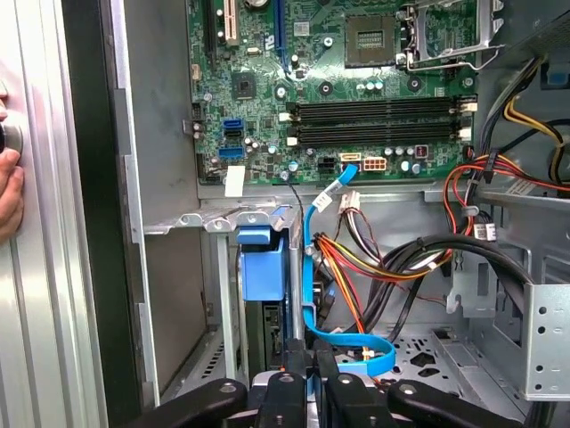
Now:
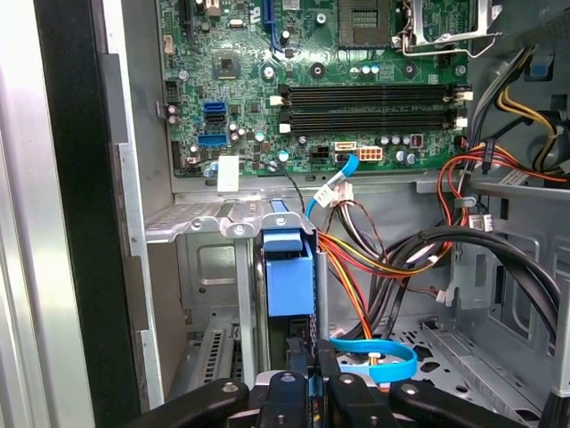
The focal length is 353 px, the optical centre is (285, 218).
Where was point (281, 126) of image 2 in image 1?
[289, 139]
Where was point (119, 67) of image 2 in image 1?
[125, 97]
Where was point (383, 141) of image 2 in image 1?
[387, 152]
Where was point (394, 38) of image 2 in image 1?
[399, 55]
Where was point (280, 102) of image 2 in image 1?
[288, 118]
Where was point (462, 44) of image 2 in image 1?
[469, 57]
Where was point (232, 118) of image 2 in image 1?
[248, 133]
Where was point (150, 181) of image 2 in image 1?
[173, 187]
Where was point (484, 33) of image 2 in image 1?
[487, 46]
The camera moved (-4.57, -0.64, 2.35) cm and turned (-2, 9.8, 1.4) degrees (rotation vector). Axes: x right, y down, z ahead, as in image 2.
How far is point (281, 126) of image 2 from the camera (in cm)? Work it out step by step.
Same point in image 1: (289, 139)
Lens distortion: small
Without the rotation = (289, 139) rotated by (2, -9.8, -1.4) degrees = (226, 125)
Shift in x = 226 − 281 = -55 px
Pixels from centre = 226 − 285 = -59 px
Depth = (focal length × move right − pixels from centre × move ahead) ÷ shift = (353 × (-4.57) − (-59) × 2.35) ÷ (-55) = (-1613.21 − (-138.65)) ÷ (-55) = -1474.56 ÷ (-55) = 26.8 cm
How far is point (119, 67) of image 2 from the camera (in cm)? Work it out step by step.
Same point in image 1: (125, 97)
Lens distortion: small
Without the rotation = (125, 97) rotated by (2, -9.8, -1.4) degrees = (39, 75)
Shift in x = 39 − 119 = -80 px
Pixels from centre = 39 − 285 = -246 px
Depth = (focal length × move right − pixels from centre × move ahead) ÷ shift = (353 × (-4.57) − (-246) × 2.35) ÷ (-80) = (-1613.21 − (-578.1)) ÷ (-80) = -1035.11 ÷ (-80) = 12.9 cm
